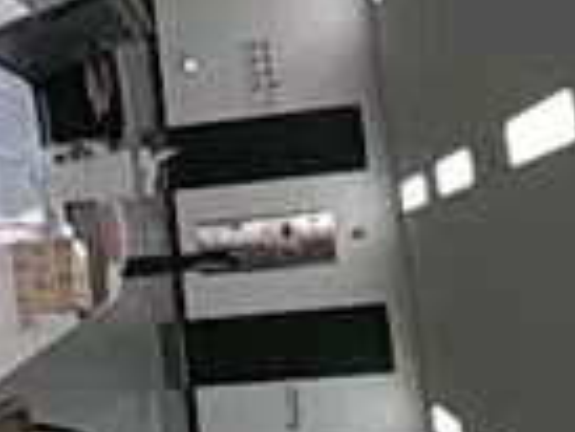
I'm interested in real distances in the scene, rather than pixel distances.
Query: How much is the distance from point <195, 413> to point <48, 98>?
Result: Approximately 705.9 centimetres
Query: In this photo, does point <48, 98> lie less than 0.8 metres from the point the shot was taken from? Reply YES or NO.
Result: NO
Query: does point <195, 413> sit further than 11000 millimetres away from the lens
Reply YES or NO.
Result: NO
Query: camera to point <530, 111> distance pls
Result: Approximately 552.8 centimetres
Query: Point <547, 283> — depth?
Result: Approximately 569.7 centimetres
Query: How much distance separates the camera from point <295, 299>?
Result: Approximately 834.7 centimetres
